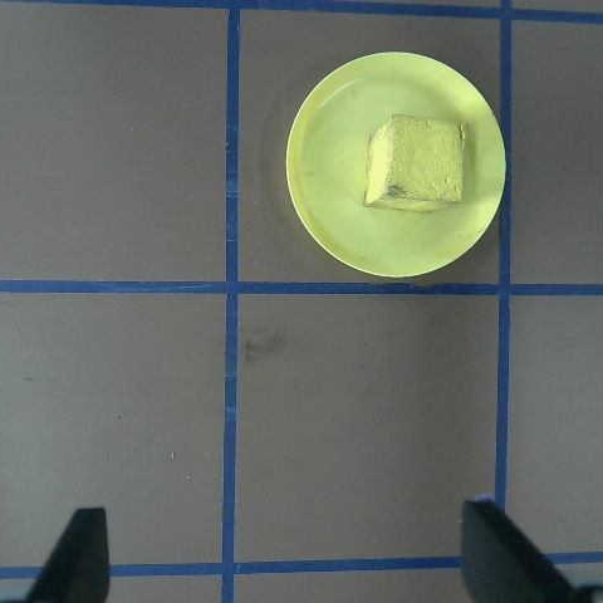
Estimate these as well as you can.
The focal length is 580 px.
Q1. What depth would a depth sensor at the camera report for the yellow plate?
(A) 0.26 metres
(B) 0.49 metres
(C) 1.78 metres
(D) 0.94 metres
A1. B

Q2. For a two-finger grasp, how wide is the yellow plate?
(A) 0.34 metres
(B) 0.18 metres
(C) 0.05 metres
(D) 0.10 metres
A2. B

